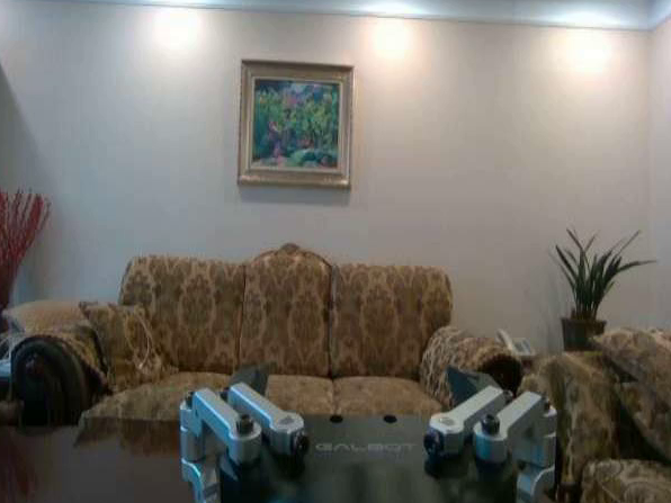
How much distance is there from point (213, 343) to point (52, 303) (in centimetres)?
94.8

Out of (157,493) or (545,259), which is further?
(545,259)

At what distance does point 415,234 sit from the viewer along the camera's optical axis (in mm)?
2545

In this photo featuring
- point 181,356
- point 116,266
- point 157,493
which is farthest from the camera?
point 116,266

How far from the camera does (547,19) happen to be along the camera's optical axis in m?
2.61

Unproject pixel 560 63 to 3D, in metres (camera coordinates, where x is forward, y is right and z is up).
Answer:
(2.604, 1.602, 1.007)

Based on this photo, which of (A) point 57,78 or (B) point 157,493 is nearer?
(B) point 157,493

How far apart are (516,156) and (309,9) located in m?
1.66

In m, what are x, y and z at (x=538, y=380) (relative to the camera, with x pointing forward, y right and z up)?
(1.387, 0.774, -0.370)

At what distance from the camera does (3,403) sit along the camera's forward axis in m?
1.58

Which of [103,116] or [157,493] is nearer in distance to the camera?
[157,493]

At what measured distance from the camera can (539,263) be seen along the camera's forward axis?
256.8cm

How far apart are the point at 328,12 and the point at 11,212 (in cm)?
234.2

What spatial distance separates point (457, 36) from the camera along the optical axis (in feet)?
8.52

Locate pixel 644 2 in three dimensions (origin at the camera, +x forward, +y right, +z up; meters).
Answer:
(2.598, 2.195, 1.326)

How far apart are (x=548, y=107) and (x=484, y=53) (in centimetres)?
53.8

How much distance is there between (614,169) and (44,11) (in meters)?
4.10

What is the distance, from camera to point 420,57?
8.491 feet

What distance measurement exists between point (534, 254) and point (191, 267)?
2.30 m

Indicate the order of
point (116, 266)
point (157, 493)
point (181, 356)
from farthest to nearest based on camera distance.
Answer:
point (116, 266) → point (181, 356) → point (157, 493)

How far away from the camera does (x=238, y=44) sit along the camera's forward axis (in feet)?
8.42

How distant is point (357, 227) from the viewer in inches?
99.95

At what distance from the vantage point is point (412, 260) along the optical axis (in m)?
2.54
